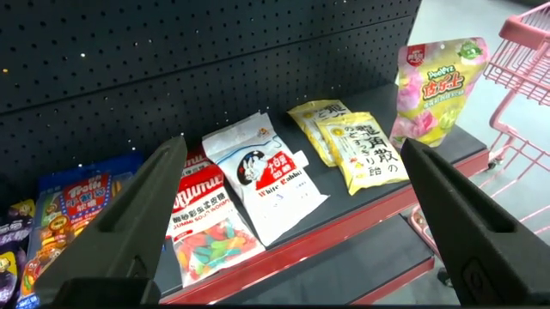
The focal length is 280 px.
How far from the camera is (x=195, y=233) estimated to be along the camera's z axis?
0.429 m

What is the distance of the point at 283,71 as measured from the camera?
0.591 metres

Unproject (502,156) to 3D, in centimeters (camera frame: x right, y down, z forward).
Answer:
(88.2, -1.5, 107.7)

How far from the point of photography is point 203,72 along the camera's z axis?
51.9 cm

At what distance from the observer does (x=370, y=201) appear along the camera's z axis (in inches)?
19.61

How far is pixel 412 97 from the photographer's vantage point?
508mm

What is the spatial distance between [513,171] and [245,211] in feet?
4.382

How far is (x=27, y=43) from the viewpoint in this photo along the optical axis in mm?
387

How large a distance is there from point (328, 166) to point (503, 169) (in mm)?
1090

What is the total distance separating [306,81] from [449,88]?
0.282 meters

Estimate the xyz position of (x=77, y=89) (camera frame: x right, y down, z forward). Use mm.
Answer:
(-313, -113, 447)

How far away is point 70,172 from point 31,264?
0.576 feet

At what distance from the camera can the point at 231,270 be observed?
419 mm

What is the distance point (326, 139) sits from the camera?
0.570 m

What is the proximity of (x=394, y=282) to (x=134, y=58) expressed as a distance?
0.849m

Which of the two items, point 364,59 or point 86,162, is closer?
point 86,162

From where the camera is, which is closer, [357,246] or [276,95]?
[276,95]

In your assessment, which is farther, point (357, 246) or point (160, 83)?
point (357, 246)

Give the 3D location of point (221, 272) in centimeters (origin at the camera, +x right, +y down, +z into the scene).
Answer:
(-7.7, 16.6, 41.5)

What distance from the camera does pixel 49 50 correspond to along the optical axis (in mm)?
402

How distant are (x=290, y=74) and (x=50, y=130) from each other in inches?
17.79

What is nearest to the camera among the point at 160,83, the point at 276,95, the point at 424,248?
the point at 160,83

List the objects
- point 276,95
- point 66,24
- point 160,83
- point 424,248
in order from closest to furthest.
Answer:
1. point 66,24
2. point 160,83
3. point 276,95
4. point 424,248
